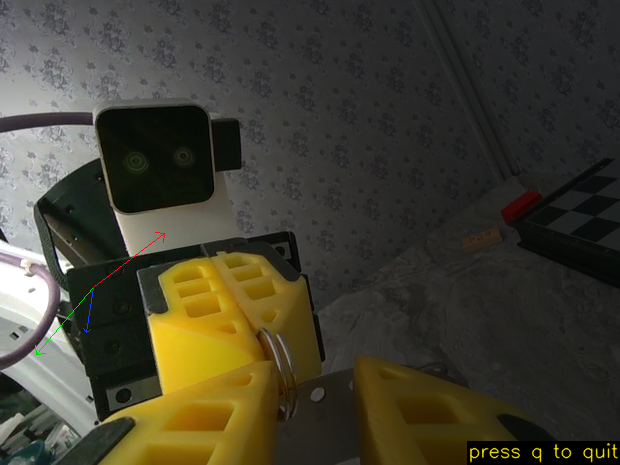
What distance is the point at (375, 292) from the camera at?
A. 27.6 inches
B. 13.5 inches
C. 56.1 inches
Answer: A
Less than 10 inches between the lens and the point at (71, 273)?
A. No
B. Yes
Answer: B
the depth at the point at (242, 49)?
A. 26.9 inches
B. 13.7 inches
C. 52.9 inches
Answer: A
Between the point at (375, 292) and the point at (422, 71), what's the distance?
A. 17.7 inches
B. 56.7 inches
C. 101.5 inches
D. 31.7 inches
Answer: A
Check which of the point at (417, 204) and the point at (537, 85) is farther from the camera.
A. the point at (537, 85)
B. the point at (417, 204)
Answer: B
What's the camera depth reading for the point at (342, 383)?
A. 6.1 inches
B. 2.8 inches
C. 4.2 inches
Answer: C
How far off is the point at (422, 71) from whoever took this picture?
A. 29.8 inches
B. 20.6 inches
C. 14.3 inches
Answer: A
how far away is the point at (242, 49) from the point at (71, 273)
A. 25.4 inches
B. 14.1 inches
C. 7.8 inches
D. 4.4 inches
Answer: A
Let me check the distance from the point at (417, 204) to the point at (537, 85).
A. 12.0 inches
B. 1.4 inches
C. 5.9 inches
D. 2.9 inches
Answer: A
